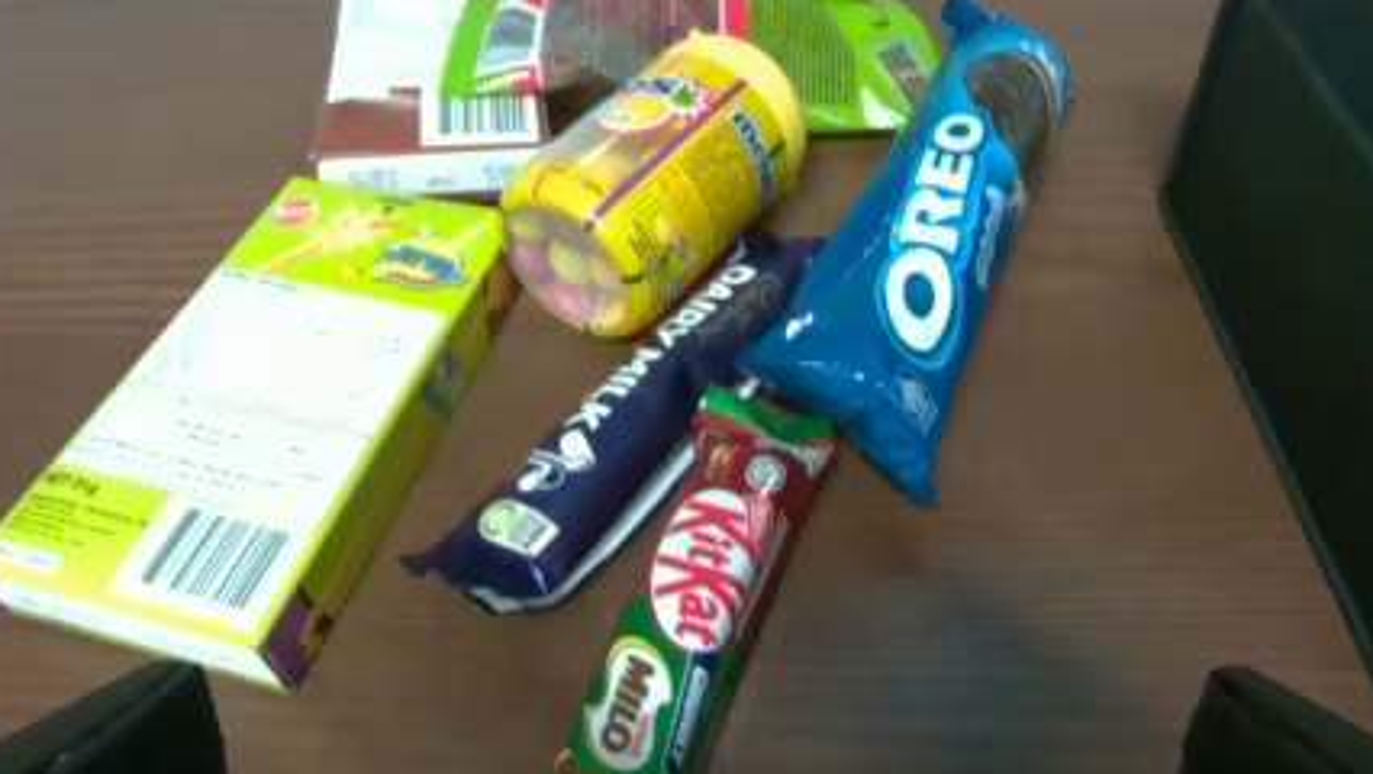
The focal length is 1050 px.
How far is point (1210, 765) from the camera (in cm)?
9.1
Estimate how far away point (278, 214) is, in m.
0.317
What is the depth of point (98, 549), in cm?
23.8
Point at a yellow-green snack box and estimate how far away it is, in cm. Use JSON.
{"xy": [185, 540], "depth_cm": 23.9}
